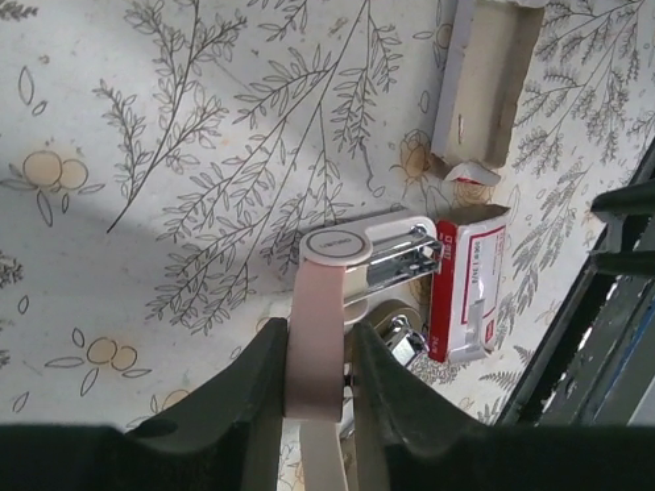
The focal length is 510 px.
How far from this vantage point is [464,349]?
23.3 cm

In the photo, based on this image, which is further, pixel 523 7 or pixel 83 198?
pixel 523 7

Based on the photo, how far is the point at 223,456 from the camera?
0.046 metres

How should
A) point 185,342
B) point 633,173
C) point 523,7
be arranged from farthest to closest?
point 633,173 > point 523,7 > point 185,342

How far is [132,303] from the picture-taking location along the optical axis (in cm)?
16.7

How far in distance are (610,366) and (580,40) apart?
22.8 centimetres

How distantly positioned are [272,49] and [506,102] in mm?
108

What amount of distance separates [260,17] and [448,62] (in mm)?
78

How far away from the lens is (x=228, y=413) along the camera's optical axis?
0.255 ft

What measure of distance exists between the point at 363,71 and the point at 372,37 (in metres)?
0.012

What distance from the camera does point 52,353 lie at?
0.520ft

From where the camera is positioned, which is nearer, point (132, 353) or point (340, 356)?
point (340, 356)

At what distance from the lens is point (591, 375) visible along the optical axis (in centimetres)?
34.5

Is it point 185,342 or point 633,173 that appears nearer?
point 185,342

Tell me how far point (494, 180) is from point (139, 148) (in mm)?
146

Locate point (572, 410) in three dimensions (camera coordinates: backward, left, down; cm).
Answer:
(-34.6, -16.8, 11.3)

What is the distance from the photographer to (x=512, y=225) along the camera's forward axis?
25.4 cm

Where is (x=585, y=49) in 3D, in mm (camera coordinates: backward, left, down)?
(-243, -123, -93)

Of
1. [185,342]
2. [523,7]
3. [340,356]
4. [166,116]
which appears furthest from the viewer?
[523,7]

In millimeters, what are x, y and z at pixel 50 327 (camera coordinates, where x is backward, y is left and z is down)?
(-156, 85, 25)

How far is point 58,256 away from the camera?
151 millimetres

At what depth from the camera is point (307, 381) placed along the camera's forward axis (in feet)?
0.416

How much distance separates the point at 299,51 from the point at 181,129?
0.155 feet
